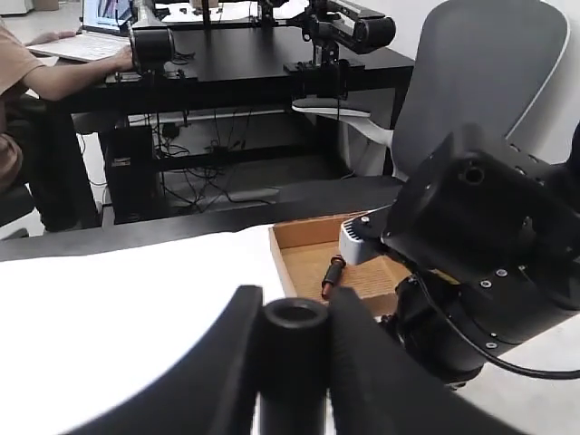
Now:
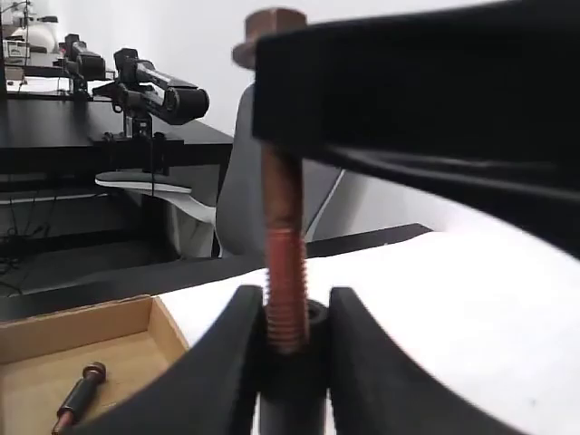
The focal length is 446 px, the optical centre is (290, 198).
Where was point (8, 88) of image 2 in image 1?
[211, 18]
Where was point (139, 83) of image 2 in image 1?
[326, 12]
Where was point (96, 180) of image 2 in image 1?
[293, 106]
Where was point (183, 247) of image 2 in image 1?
[353, 164]
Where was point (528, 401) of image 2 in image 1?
out of view
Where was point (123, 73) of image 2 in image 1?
[314, 4]
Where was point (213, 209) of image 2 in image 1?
[390, 132]
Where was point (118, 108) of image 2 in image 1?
[307, 36]
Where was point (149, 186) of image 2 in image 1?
[335, 111]
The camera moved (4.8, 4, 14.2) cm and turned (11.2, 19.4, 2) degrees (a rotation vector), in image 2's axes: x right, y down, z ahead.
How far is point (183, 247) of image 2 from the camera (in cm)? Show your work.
Same point in image 1: (353, 164)
Lens distortion: small
Corrected for the turn = (353, 164) rotated by (-11.2, -19.4, -2) degrees = (200, 253)
Parallax in x = 200 − 183 = 17 px
Pixels from centre = 200 − 290 = -90 px
Depth = (focal length × move right − pixels from centre × move ahead) / parallax = (446 × 4.8 − (-90) × 14.2) / 17 = (2140.8 − (-1278)) / 17 = 3418.8 / 17 = 201.1 cm
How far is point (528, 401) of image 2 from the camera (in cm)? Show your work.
Same point in image 1: out of view, so can't triangulate
Depth by eye ≈ 44.2 cm
